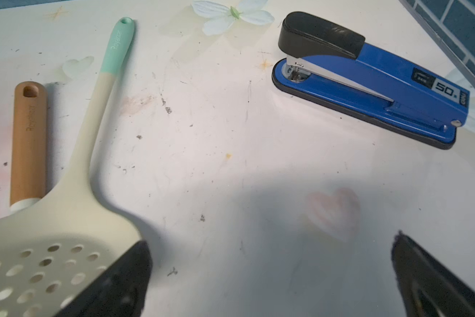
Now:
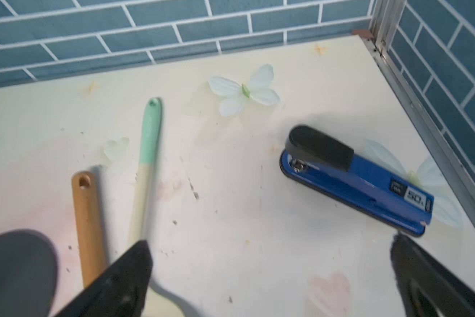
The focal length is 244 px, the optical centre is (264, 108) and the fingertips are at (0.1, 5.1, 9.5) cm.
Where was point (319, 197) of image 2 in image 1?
[321, 110]
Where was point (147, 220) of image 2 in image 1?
[104, 132]
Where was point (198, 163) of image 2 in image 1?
[173, 79]
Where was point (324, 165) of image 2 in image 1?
[325, 55]
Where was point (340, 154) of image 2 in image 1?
[347, 40]
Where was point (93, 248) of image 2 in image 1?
[29, 159]
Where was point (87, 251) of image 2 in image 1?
[20, 162]
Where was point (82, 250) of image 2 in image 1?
[15, 161]
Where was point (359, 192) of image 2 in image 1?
[371, 95]
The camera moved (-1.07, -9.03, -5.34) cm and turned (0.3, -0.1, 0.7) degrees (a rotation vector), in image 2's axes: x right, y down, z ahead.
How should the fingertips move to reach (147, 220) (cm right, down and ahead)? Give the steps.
In image 1: (104, 132)
Lens distortion: small, but non-square pixels can throw off triangulation
Depth ≈ 26.8 cm
Right of the camera ≈ -12.9 cm
Down from the camera ≈ 11.4 cm
From the fingertips = (right, down, depth) - fingertips = (-12.9, 11.4, 26.8) - (0.1, 5.1, 9.5) = (-13.0, 6.3, 17.3) cm
If I closed now, would that point be between the fingertips? no
